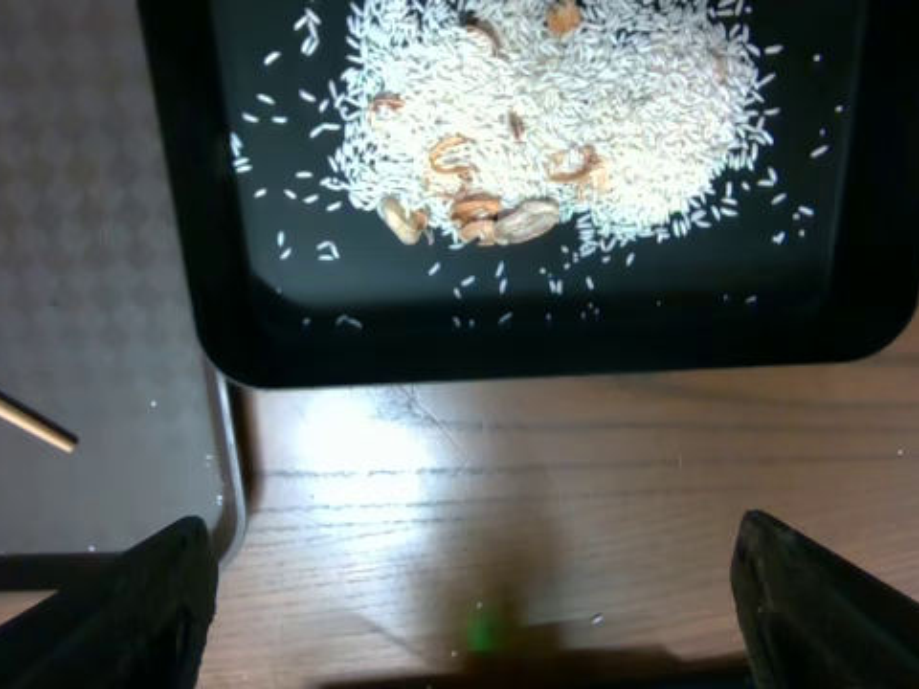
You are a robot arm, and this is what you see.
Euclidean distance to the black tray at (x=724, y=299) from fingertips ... 22 centimeters
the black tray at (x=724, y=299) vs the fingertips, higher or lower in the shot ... higher
